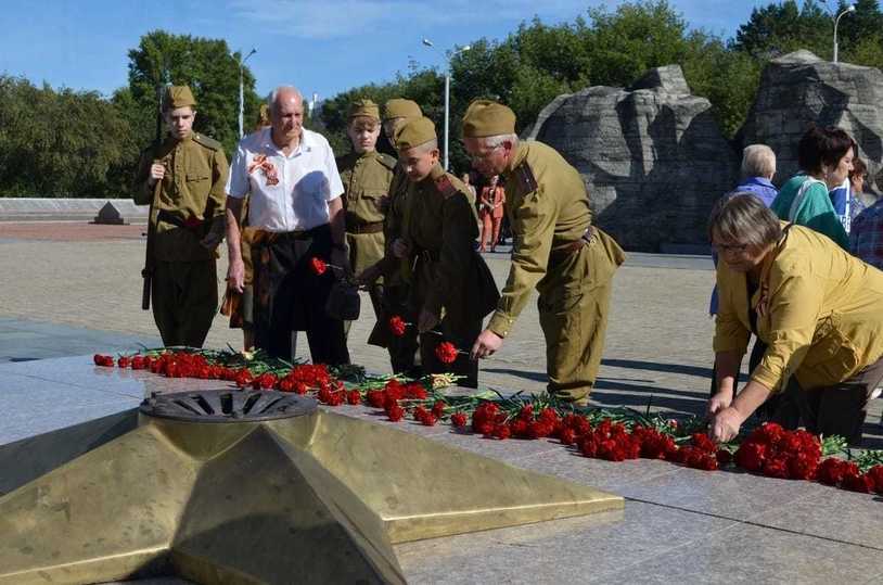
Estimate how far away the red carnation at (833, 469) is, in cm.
365.2
